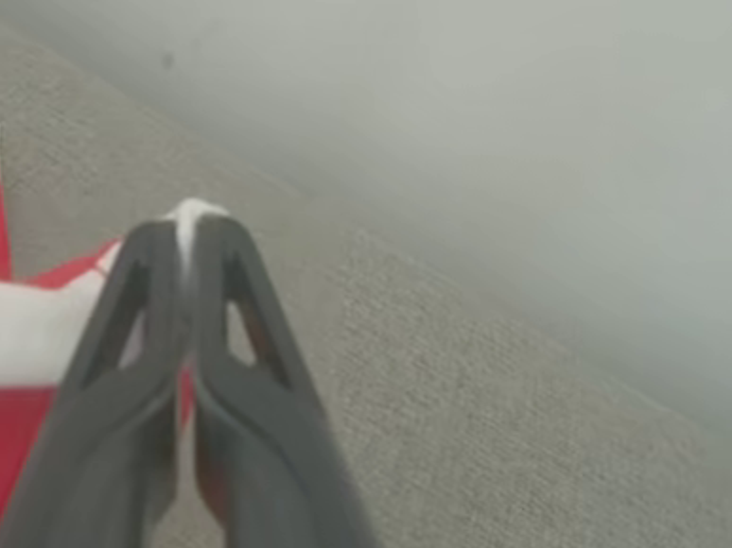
<question>From pixel (462,121), how far is pixel (248,34)?
[A] 2 inches [B] 4 inches</question>
<answer>B</answer>
<question>Looking at this photo, would you say pixel (451,535) is nearer to the camera than pixel (668,125)?
[A] No [B] Yes</question>
<answer>B</answer>
<question>What is the depth value of pixel (248,34)?
[A] 17 inches [B] 33 inches</question>
<answer>A</answer>
